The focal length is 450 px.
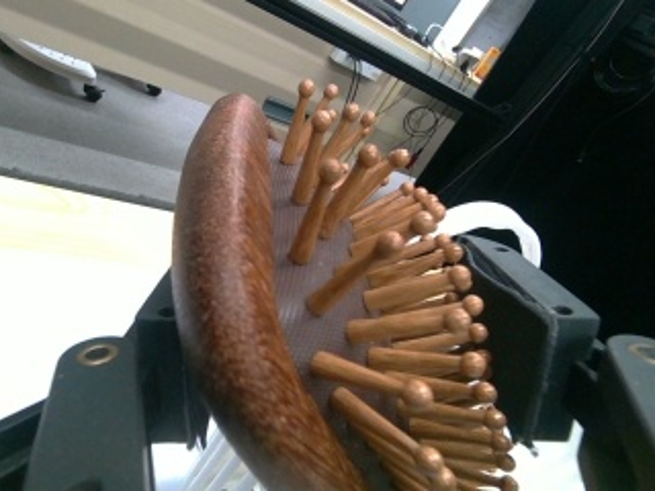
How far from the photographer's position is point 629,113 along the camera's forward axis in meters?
1.249

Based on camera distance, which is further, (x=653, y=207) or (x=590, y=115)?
(x=590, y=115)

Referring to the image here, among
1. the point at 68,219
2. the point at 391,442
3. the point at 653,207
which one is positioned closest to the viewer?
the point at 391,442

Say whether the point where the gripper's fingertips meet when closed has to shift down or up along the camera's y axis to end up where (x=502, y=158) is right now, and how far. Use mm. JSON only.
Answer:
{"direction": "up", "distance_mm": 259}

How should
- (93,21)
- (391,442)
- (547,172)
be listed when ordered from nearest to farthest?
(391,442) < (93,21) < (547,172)

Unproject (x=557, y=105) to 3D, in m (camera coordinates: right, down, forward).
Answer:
(0.629, -0.385, 1.260)

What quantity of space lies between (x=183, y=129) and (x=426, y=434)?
190.8 centimetres

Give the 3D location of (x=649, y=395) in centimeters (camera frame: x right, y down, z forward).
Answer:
(4.1, 1.9, 6.0)

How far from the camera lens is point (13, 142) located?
3.967 feet

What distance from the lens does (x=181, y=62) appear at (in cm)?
119.6

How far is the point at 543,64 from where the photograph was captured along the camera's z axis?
48.41 inches

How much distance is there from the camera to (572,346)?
7.8cm

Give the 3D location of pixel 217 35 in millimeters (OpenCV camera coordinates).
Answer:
(-296, -566, 1176)

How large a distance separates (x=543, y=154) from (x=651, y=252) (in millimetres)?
380

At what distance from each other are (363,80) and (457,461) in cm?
144.4

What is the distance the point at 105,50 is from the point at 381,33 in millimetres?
762

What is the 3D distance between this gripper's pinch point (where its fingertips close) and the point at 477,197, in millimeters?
1367

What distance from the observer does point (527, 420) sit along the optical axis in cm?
8.1

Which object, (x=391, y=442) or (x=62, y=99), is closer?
(x=391, y=442)

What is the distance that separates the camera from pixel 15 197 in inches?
10.77

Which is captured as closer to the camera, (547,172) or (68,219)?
(68,219)

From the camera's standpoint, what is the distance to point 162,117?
70.66 inches

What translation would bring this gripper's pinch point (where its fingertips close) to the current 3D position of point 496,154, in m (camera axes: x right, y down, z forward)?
(0.480, -0.269, 1.194)

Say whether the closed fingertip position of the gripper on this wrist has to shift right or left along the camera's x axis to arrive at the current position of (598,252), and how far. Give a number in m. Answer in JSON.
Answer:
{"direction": "right", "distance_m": 0.737}

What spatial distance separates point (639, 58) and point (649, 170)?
0.290 meters

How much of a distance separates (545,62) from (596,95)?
0.597ft

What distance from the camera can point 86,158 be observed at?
133.3 cm
